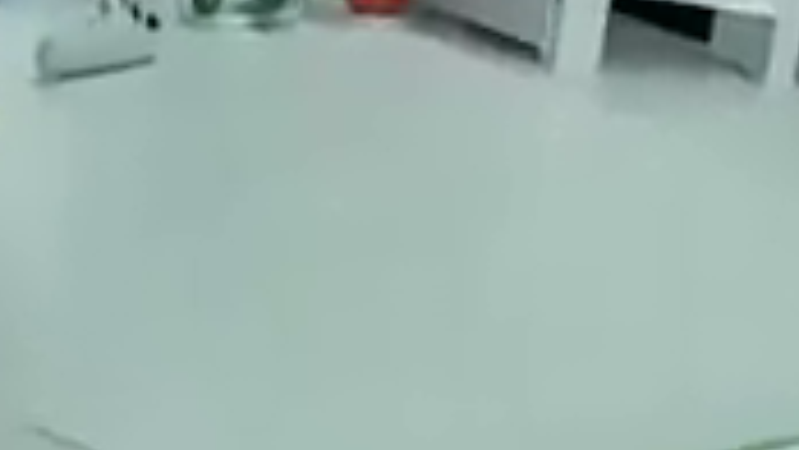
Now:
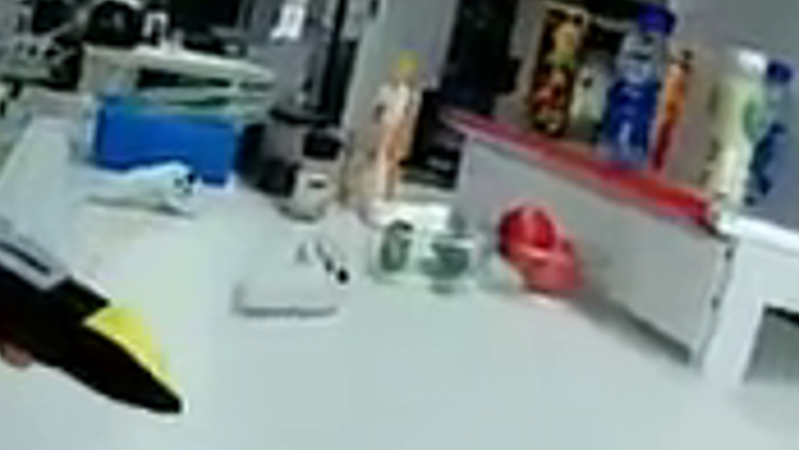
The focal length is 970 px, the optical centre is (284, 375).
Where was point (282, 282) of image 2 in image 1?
[88, 38]
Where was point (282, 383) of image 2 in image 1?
[96, 138]
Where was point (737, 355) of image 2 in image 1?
[588, 47]
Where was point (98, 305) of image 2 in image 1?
out of view
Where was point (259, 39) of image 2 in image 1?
out of view
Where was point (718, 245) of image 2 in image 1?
out of view
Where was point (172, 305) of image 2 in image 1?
out of view
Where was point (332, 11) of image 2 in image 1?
out of view
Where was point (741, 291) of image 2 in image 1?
out of view
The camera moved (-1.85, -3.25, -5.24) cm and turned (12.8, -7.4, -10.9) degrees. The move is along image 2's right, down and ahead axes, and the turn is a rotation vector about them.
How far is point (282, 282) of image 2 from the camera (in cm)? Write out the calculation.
Same point in image 1: (88, 38)
Lens distortion: too large to triangulate
Depth: about 80.8 cm
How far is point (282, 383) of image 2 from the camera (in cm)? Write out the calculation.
Same point in image 1: (96, 138)
Lens distortion: too large to triangulate
Depth: about 65.8 cm
